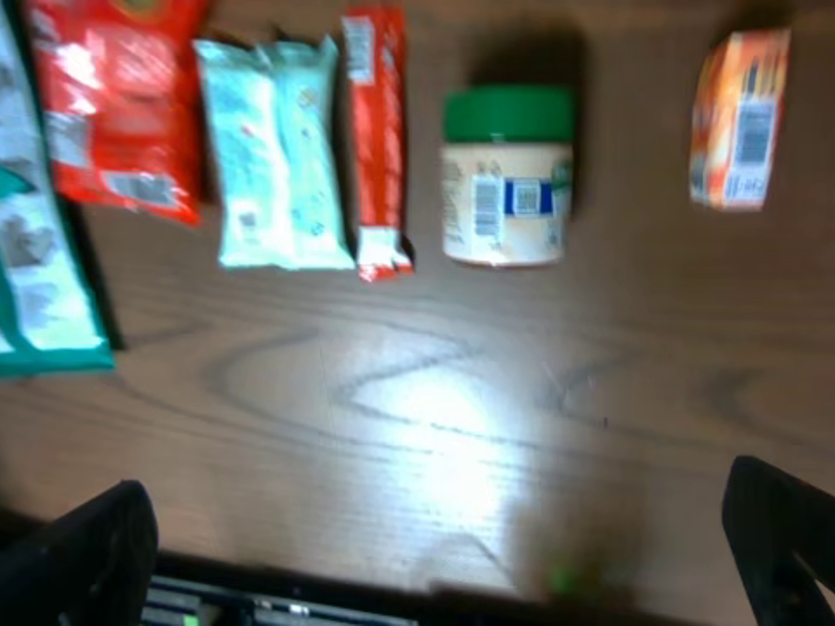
approach-axis distance from the fingertips to the pale mint packet seen at x=268, y=80:
27 cm
the orange box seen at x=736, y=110 depth along approach from the jaw tips:
19 cm
hand-frame displacement to the red pouch seen at x=113, y=53:
Left by 18 cm, up by 7 cm, forward by 28 cm
the jar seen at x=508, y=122 forward offset from fingertips along the approach axis:
20 cm
forward end effector travel left to the slim red stick packet seen at x=373, y=35:
27 cm
